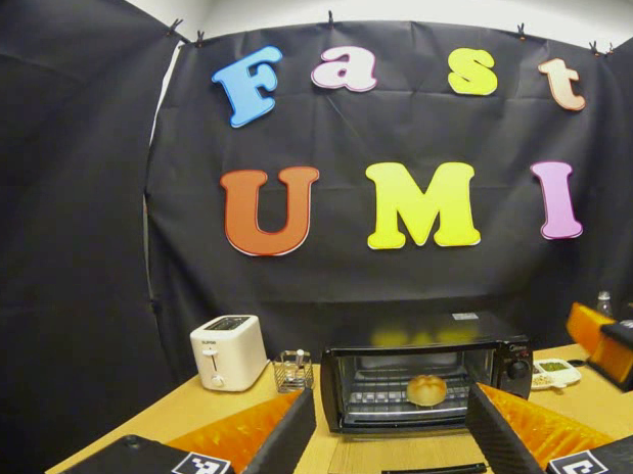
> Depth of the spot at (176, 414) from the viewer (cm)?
50.5 cm
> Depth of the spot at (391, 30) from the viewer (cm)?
93.5 cm
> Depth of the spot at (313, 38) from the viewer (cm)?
97.7 cm
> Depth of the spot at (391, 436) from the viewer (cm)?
42.1 cm
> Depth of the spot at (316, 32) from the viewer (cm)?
97.9 cm
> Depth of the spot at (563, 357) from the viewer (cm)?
57.6 cm
